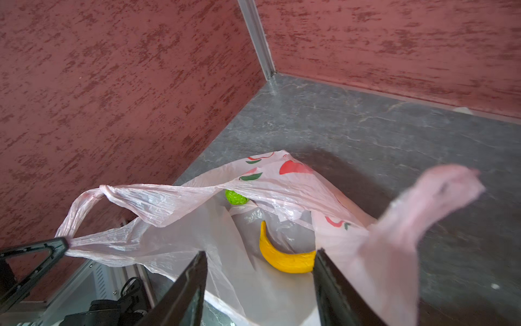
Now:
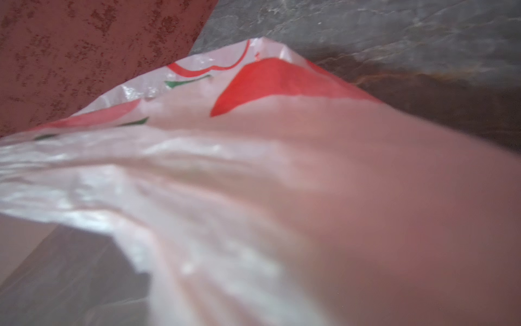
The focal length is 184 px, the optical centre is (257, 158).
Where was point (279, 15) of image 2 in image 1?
[272, 127]
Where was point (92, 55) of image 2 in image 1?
[178, 123]
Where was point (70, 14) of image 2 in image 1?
[177, 106]
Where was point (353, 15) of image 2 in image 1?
[298, 138]
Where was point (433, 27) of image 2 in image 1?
[319, 151]
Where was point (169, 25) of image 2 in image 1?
[216, 112]
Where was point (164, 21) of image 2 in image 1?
[214, 110]
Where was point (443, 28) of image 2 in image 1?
[321, 153]
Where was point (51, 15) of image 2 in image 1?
[170, 106]
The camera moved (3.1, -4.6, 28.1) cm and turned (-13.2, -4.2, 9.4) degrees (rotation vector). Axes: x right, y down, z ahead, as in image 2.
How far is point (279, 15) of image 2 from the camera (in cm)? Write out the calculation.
Same point in image 1: (272, 127)
Lens distortion: small, but non-square pixels can throw off triangulation
Depth by eye ≈ 24.7 cm
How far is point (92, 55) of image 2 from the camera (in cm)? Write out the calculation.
Same point in image 1: (178, 123)
Lens distortion: small, but non-square pixels can throw off triangulation
Depth by eye ≈ 29.8 cm
